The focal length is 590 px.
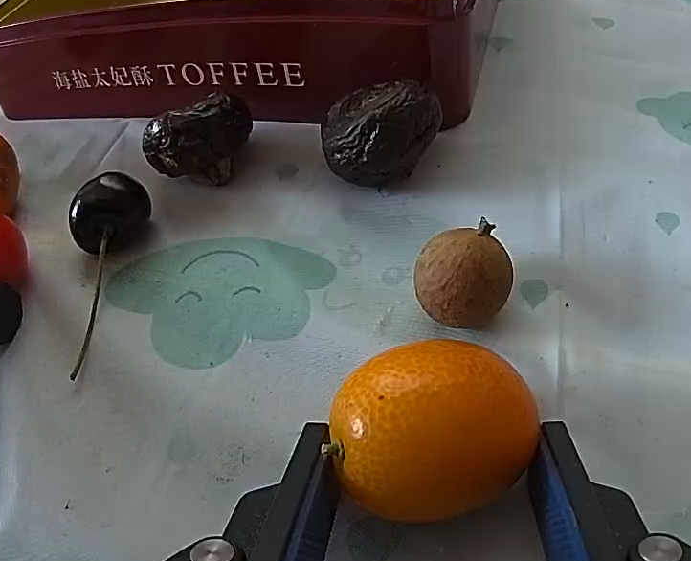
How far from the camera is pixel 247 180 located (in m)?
0.195

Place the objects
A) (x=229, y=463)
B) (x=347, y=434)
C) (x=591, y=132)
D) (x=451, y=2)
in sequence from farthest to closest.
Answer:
(x=591, y=132)
(x=451, y=2)
(x=229, y=463)
(x=347, y=434)

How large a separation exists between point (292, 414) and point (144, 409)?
4.0 cm

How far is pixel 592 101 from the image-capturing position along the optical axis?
20.4 cm

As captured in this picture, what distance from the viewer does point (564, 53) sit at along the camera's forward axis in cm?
22.9

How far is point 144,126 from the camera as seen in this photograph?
22.8 cm

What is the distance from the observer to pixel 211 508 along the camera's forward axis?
0.125 metres

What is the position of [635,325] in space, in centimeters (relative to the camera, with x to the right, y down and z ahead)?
(7.5, 1.2, 14.0)

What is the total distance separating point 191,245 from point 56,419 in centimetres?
6.7

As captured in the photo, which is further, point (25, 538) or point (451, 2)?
point (451, 2)

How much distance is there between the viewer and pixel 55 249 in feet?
0.617

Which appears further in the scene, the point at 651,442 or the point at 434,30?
the point at 434,30

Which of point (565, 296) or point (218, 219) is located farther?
point (218, 219)

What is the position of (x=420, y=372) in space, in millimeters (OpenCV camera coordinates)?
(14, 17, 106)

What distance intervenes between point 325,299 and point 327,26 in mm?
90

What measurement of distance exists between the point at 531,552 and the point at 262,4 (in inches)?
7.02

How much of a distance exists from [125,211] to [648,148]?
175mm

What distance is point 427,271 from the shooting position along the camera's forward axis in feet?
0.459

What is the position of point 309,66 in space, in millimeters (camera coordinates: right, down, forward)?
(-14, -73, 194)

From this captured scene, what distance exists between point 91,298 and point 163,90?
9.3 cm

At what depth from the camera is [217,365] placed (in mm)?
150

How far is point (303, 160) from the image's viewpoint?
199 mm

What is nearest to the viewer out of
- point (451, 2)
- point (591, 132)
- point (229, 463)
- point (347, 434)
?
point (347, 434)
